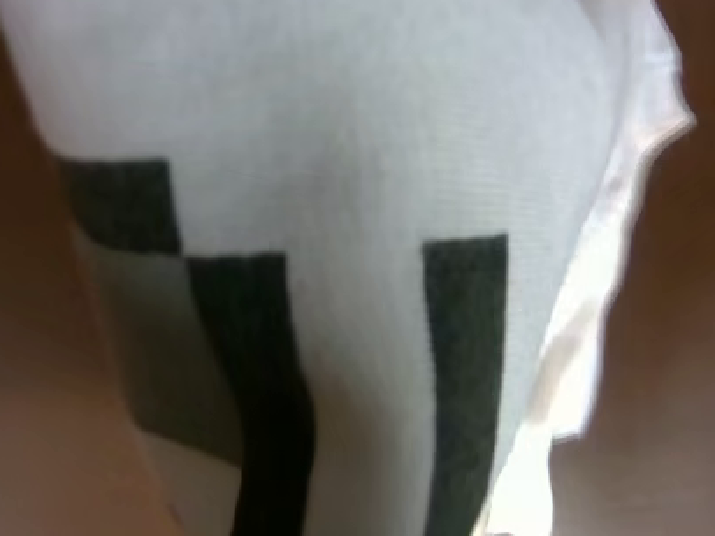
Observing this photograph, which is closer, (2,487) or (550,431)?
(2,487)

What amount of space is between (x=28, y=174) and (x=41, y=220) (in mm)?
15

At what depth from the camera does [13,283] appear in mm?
176

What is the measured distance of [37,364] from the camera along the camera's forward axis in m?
0.18

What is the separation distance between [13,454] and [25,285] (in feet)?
0.19

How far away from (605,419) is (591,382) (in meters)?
0.02

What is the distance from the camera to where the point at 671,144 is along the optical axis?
25.0cm

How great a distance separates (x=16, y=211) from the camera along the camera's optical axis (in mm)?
174

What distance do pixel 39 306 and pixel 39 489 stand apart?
63 millimetres

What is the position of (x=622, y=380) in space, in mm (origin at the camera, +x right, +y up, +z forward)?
(117, -50, 259)

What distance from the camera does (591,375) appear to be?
25.3cm

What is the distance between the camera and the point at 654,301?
0.849 feet

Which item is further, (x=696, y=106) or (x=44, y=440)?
(x=696, y=106)

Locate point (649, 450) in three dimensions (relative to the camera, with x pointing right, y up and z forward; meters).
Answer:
(0.134, -0.084, 0.270)

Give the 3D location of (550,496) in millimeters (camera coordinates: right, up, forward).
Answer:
(85, -101, 255)

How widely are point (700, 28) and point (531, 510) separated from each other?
0.717 ft

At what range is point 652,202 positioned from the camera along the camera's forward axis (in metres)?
0.25

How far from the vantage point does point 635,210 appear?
247 mm

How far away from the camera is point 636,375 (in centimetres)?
26.1

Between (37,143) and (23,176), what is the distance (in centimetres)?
1.1
